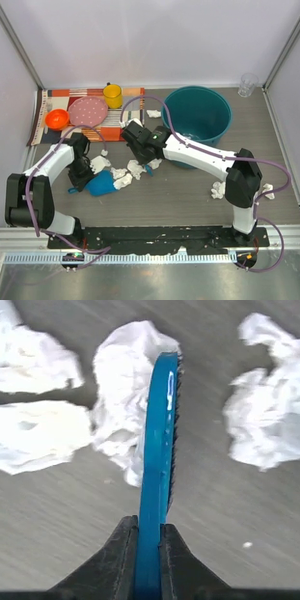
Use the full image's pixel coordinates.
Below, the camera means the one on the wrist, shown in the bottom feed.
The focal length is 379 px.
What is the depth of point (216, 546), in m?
0.282
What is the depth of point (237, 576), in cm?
29.1
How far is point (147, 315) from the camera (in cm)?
22.8
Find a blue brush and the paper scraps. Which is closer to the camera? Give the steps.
Blue brush: pixel (159, 417), depth: about 15.7 cm
Paper scraps: pixel (30, 430), depth: about 24.7 cm
Compare the depths: 15.7 < 24.7
Closer: blue brush
